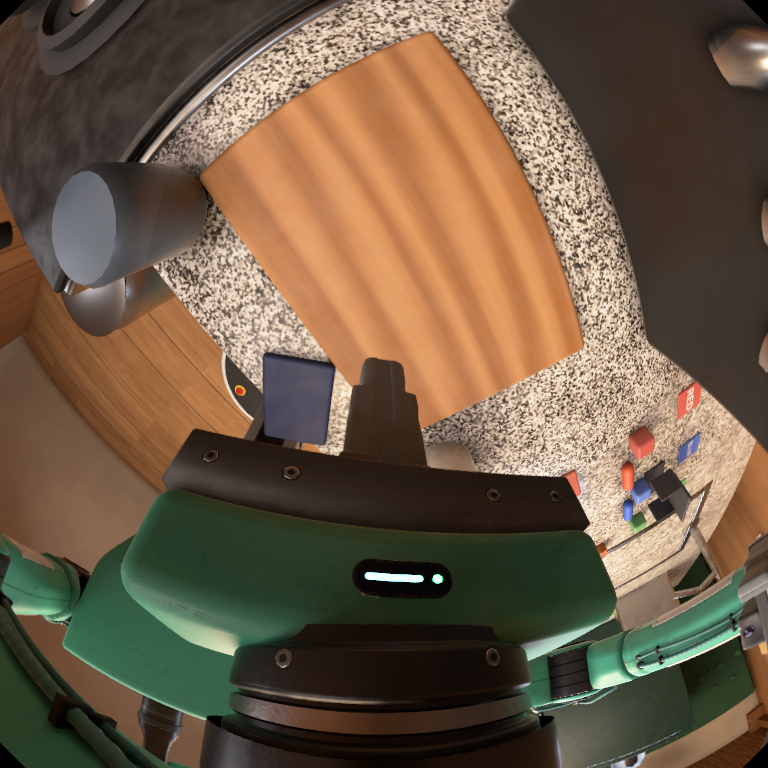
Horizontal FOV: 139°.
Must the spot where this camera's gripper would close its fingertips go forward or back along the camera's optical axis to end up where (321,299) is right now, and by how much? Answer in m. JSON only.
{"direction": "forward", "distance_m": 0.146}

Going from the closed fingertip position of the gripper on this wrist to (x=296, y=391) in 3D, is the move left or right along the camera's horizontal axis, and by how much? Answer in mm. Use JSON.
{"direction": "left", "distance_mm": 105}

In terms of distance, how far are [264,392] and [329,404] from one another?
84mm

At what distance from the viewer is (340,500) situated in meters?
0.07

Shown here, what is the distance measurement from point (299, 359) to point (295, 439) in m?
0.12

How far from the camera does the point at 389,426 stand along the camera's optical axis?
0.11 metres

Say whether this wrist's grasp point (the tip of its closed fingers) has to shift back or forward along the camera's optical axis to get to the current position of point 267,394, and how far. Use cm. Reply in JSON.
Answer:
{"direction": "forward", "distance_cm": 21.5}

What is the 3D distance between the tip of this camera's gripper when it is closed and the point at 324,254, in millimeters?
181

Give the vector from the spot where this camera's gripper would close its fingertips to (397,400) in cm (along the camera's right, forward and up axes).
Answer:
(0.7, -3.8, -1.1)

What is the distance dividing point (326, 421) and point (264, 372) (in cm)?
10.1

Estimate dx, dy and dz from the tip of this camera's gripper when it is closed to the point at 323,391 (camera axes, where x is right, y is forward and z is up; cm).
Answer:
(-7.1, 21.2, -1.3)

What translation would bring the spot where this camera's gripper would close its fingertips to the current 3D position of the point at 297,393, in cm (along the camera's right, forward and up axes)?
(-10.4, 21.4, -1.6)

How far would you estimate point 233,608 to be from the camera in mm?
39

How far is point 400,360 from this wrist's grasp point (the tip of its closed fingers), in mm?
185

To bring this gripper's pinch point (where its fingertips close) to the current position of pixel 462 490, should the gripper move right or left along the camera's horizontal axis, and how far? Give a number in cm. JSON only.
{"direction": "right", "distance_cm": 2.1}

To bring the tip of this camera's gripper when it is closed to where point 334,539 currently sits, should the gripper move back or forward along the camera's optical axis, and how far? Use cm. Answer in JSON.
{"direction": "back", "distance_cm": 10.9}

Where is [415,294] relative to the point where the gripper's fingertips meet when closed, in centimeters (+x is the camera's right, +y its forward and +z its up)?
(3.3, 14.3, 8.5)

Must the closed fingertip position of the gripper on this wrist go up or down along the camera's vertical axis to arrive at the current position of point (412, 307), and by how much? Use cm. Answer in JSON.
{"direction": "up", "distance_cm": 7.4}

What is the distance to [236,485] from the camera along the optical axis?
6.2cm

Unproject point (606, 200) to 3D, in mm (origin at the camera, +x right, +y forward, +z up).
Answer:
(253, 255, 209)
